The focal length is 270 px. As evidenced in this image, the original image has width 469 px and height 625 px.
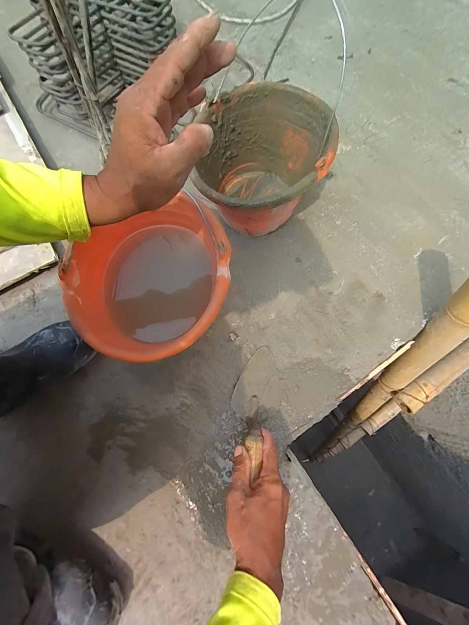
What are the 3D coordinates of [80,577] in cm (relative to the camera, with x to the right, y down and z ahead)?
(-21.1, 36.2, 36.3)

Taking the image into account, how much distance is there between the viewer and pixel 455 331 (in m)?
0.423

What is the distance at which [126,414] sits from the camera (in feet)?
1.505

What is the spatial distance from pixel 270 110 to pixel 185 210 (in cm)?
26.5

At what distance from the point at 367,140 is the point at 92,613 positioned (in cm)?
97.6

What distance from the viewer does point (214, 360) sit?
1.571 feet

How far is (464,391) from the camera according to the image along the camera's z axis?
5.041ft

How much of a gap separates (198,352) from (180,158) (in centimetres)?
33.8

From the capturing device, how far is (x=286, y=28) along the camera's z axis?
71.6 cm

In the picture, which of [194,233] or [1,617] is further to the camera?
[194,233]

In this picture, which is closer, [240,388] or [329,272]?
[240,388]

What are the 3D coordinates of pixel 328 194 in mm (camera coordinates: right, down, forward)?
(205, -258, 579)

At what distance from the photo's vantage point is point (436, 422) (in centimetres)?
201.2

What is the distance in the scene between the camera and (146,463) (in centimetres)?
43.6

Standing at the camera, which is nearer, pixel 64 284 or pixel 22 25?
pixel 64 284

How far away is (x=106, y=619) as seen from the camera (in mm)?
344

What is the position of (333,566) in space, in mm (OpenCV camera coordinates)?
(145, 371, 388)

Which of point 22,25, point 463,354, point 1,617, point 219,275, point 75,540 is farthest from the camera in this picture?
point 463,354

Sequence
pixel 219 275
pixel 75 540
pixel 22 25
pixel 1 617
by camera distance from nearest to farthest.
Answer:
pixel 1 617 → pixel 219 275 → pixel 75 540 → pixel 22 25

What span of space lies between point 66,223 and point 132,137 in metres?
0.097

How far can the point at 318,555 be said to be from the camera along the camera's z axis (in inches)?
15.44

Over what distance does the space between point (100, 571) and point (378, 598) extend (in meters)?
0.401

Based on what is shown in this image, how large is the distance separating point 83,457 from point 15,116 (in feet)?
2.546
